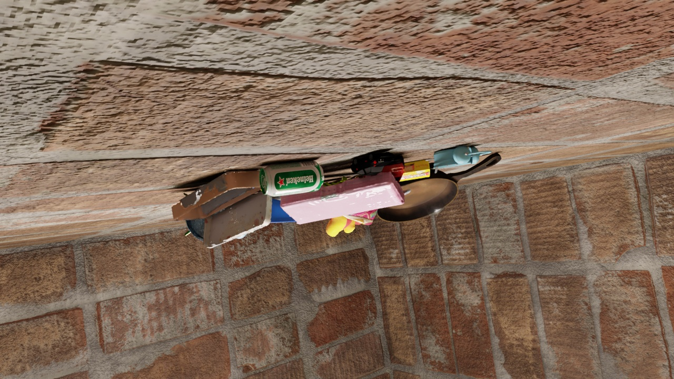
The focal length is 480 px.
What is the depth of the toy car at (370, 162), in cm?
85.7
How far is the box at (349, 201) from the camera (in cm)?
97.6
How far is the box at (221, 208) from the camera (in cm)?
87.7
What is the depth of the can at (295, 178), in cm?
80.2
